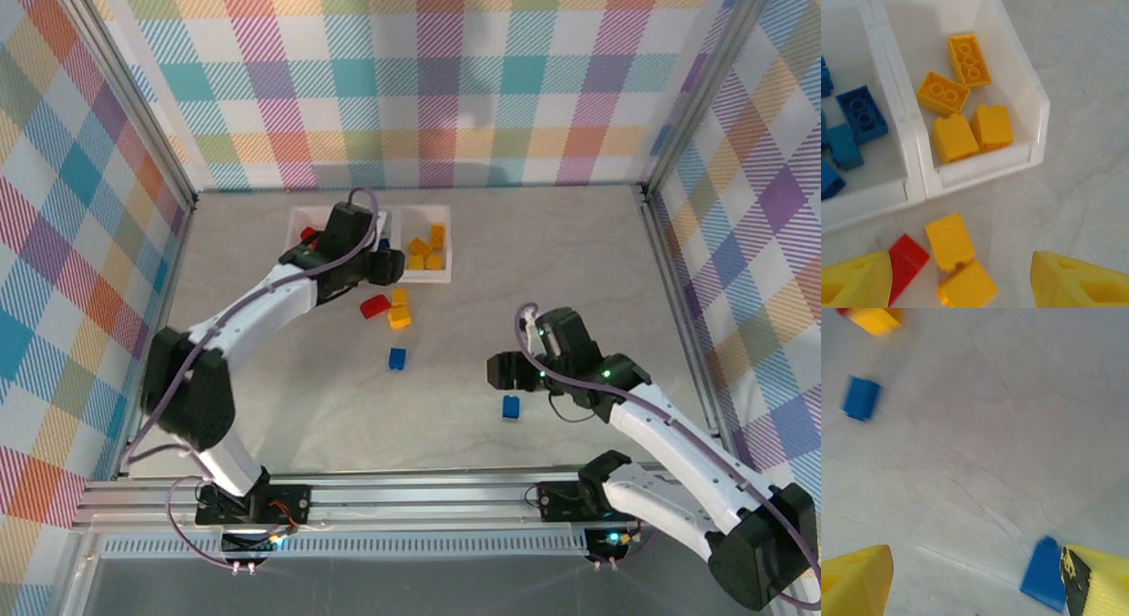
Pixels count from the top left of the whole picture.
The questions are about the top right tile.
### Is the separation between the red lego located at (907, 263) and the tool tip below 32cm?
Yes.

